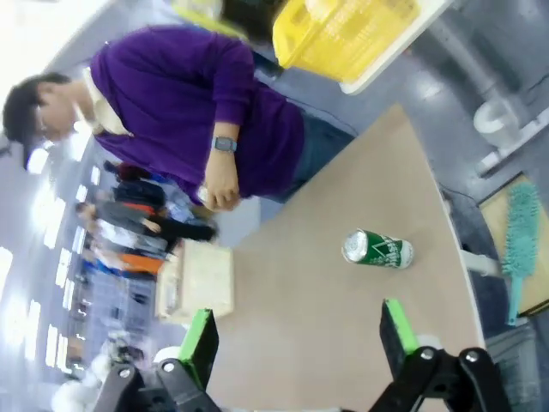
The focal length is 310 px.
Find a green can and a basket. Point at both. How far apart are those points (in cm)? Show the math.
Green can: at (364, 248), depth ≈ 42.3 cm
Basket: at (330, 39), depth ≈ 57.8 cm
Gap across the image ≈ 41.9 cm
Depth gap = 57.8 − 42.3 = 15.5 cm
Distance = √(gap across the image² + depth gap²) = √(41.9² + 15.5²) = 44.7 cm
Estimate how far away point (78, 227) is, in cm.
581.7
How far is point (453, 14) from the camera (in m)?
0.891
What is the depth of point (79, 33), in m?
2.824
